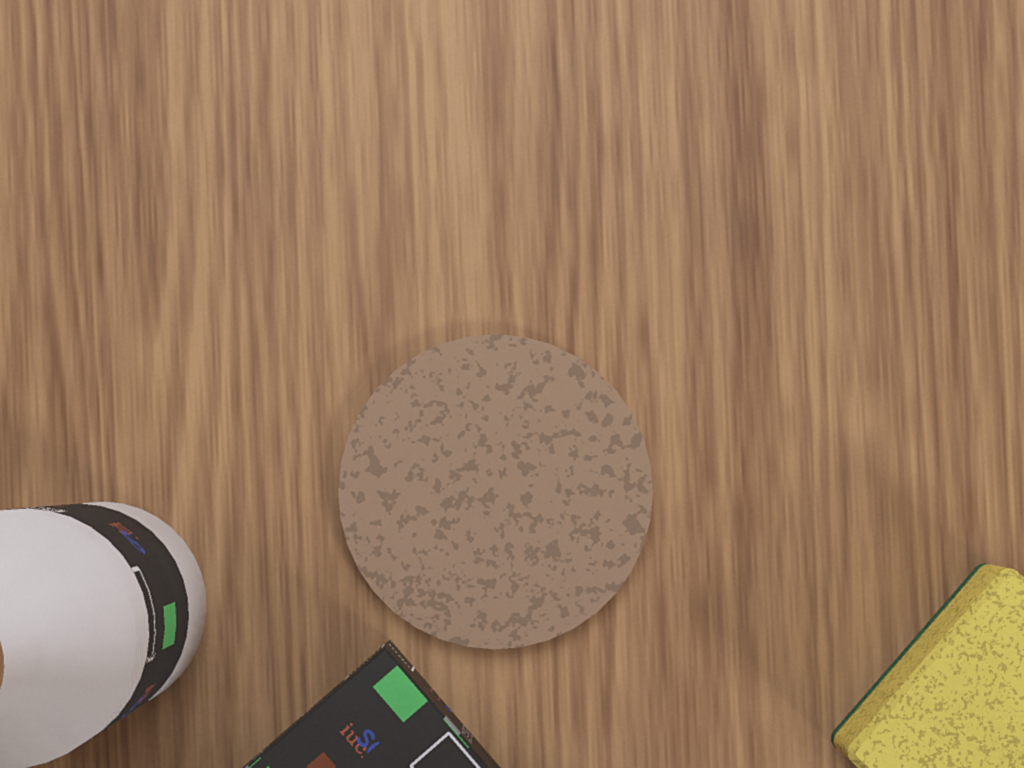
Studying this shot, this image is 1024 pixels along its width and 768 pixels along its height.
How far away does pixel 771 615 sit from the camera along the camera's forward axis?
72.5 cm

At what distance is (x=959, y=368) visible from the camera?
2.386 feet

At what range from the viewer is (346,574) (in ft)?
2.38

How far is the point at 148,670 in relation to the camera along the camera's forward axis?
2.036ft

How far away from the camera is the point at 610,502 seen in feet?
2.37

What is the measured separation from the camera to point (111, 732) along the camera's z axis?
2.375 ft

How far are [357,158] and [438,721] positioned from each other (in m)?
0.16

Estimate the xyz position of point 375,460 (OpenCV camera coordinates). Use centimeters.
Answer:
(-3.9, 2.2, 72.2)

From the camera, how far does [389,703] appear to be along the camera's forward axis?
694 mm

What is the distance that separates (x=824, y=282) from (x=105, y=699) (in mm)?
256

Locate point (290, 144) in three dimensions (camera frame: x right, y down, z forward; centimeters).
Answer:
(-6.4, -6.9, 72.9)

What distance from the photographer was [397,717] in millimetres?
694

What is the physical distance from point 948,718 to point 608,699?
99mm

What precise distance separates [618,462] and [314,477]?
0.09m

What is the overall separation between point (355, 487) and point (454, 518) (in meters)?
0.03

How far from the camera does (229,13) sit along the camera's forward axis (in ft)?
2.40

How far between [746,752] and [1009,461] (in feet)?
0.37

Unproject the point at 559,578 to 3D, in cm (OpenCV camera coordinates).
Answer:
(1.4, 5.5, 72.1)

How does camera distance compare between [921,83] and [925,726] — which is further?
[921,83]
